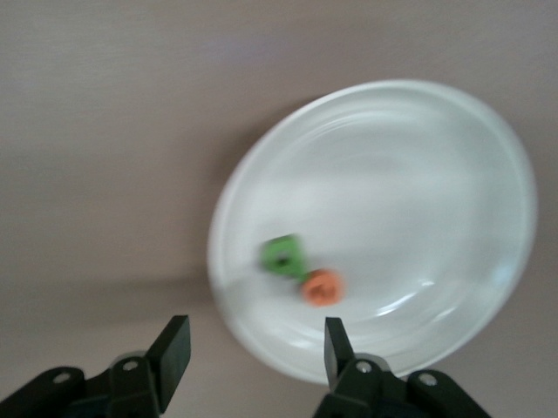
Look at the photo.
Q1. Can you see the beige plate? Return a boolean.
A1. True

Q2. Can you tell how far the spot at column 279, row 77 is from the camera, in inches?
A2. Around 7.5 inches.

